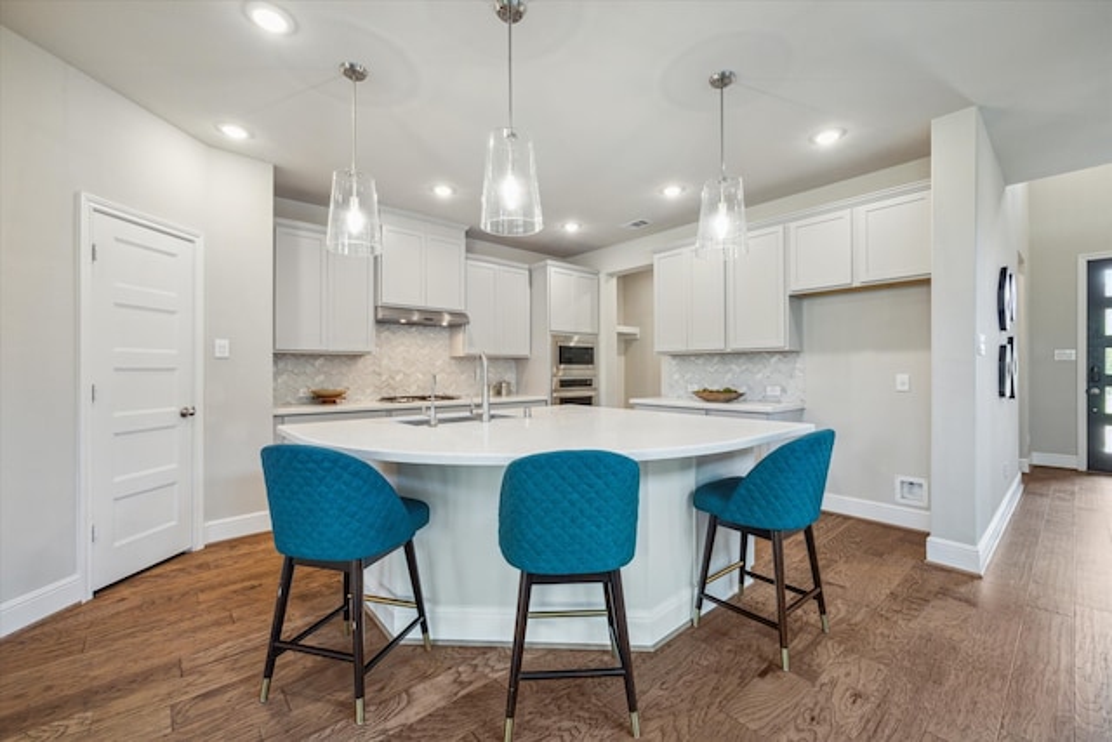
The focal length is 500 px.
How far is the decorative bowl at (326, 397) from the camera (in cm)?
410.0
